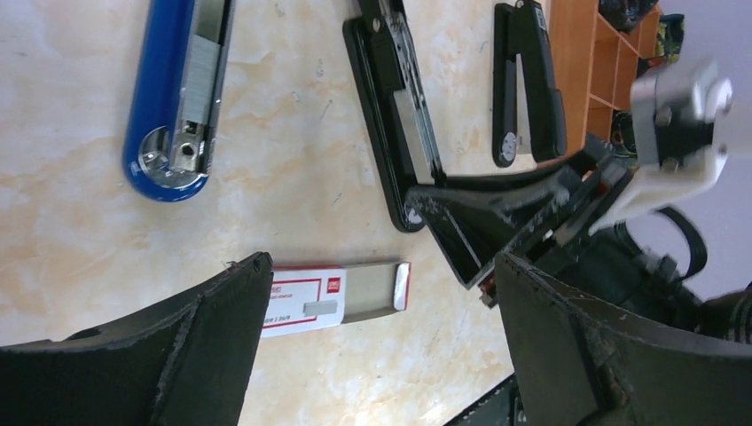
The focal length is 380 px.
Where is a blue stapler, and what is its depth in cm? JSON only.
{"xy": [170, 137], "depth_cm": 15.7}
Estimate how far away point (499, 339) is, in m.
0.43
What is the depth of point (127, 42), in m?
0.17
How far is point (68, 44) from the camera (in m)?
0.15
